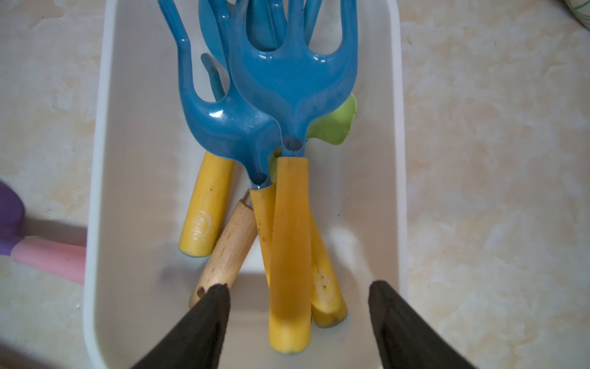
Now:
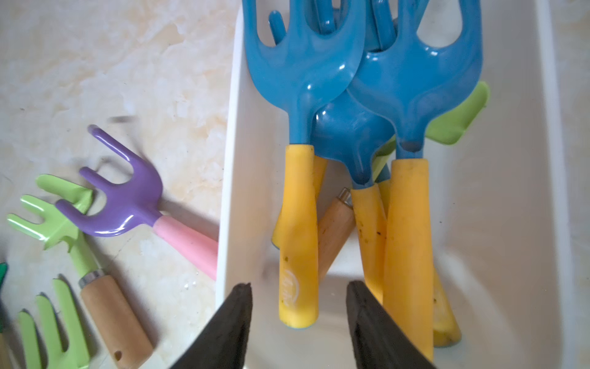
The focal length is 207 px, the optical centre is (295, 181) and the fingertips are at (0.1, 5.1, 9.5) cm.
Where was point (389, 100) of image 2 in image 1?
[277, 101]
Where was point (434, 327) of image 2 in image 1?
[322, 310]
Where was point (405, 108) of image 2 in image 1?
[292, 109]
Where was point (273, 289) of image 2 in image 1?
[180, 296]
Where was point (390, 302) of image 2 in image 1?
[277, 296]
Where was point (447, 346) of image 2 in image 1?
[333, 326]
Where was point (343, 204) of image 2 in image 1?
[245, 206]
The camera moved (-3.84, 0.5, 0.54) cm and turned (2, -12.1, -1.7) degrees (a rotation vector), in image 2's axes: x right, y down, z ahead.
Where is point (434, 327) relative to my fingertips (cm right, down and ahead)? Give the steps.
In image 1: (322, 310)
Lens distortion: small
Without the rotation = (322, 310) rotated by (-2, 12.1, 1.7) degrees = (365, 329)
Parallax in x = 365 - 434 = -69 px
Pixels from centre = 365 - 295 = 70 px
Depth = (focal length · move right - pixels from centre · move ahead) / parallax = (207 · (-3.84) - 70 · 0.54) / (-69) = (-794.88 - 37.8) / (-69) = -832.68 / (-69) = 12.1 cm
Right of the camera ≈ 8.1 cm
Down from the camera ≈ 8.0 cm
Offset = (right, down, depth) - fingertips = (8.1, 8.0, 12.1) - (0.1, 5.1, 9.5) = (8.0, 2.9, 2.6) cm
Between the fingers? no
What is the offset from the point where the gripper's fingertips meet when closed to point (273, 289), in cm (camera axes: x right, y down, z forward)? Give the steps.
In image 1: (180, 296)
Lens distortion: small
Without the rotation = (180, 296) rotated by (-2, 12.1, 1.7) degrees = (227, 292)
Parallax in x = 227 - 273 = -46 px
Pixels from centre = 227 - 295 = -68 px
Depth = (focal length · move right - pixels from centre · move ahead) / parallax = (207 · (-3.84) - (-68) · 0.54) / (-46) = (-794.88 - (-36.72)) / (-46) = -758.16 / (-46) = 16.5 cm
Right of the camera ≈ -1.8 cm
Down from the camera ≈ 8.0 cm
Offset = (right, down, depth) - fingertips = (-1.8, 8.0, 16.5) - (0.1, 5.1, 9.5) = (-1.9, 2.9, 7.0) cm
Between the fingers? no
